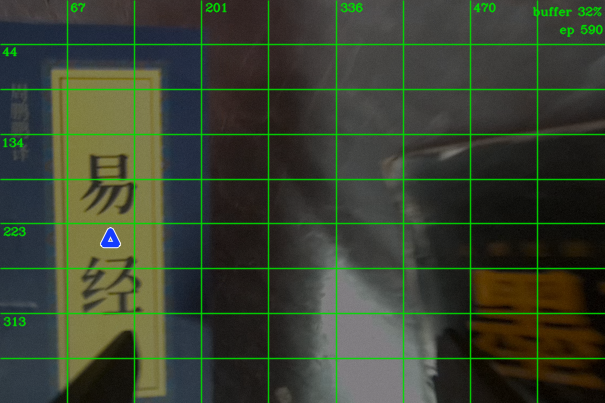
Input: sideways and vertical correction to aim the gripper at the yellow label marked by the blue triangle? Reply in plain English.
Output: Shift 4.8 cm left and 1.9 cm up.
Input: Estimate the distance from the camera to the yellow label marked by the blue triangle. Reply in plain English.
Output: It's roughly 10.5 cm from the lens.
